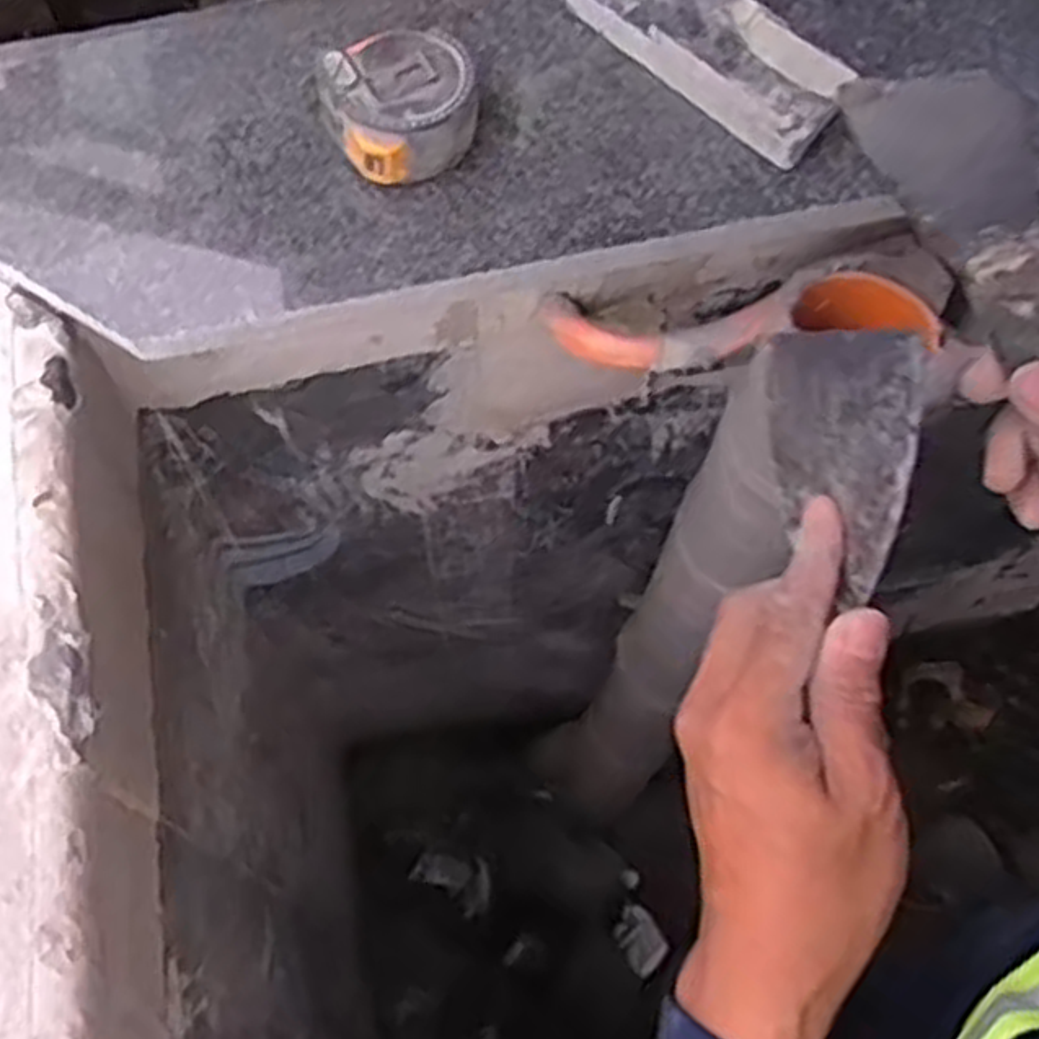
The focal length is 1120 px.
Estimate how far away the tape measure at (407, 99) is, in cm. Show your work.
Opposite edges: (319, 105), (479, 105)
Physical span: about 7.6 cm
Span in the image = 479 - 319 = 160 px
Distance = focal length * physical span / span in the image = 1120 * 7.6 / 160 = 53.2 cm
